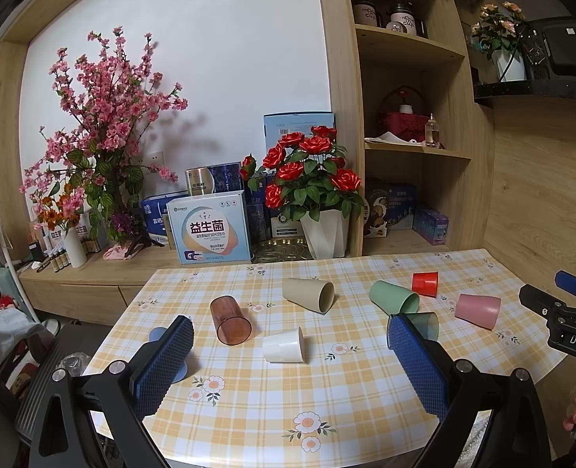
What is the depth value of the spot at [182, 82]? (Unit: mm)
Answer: The spot at [182, 82] appears at a camera distance of 853 mm.
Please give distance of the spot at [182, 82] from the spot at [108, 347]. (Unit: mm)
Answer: Between the spot at [182, 82] and the spot at [108, 347], the distance is 1040 mm.
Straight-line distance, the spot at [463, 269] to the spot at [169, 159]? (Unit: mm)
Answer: The distance separating the spot at [463, 269] and the spot at [169, 159] is roughly 1240 mm.
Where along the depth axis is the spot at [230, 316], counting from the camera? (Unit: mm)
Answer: The spot at [230, 316] sits 424 mm from the camera.
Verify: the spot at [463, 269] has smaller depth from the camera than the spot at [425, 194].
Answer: Yes.
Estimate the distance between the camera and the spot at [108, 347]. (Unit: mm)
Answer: The spot at [108, 347] sits 399 mm from the camera.
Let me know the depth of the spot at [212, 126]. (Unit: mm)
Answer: The spot at [212, 126] appears at a camera distance of 938 mm.
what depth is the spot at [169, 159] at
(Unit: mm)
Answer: The spot at [169, 159] sits 984 mm from the camera.
